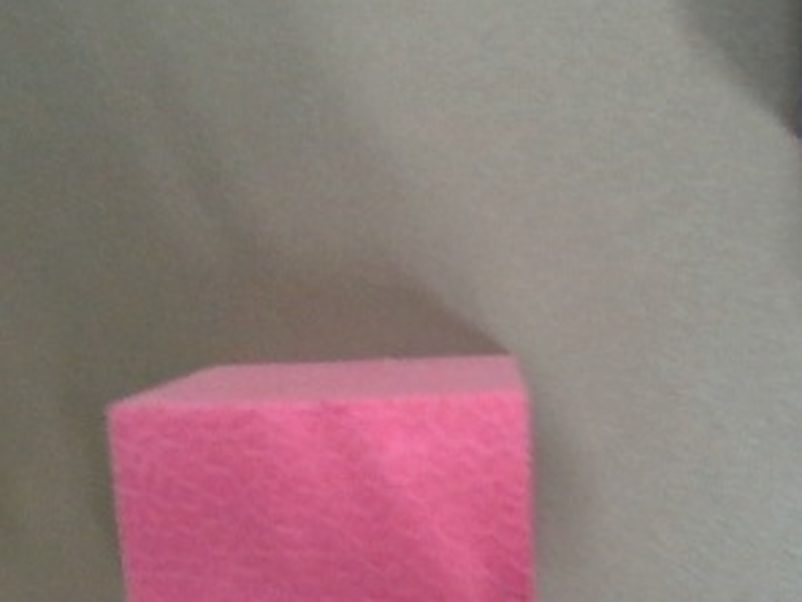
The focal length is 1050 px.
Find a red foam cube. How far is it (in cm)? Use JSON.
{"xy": [331, 584], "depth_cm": 14.9}
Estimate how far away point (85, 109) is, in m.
0.201
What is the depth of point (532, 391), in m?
0.201
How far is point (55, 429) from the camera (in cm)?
20.9
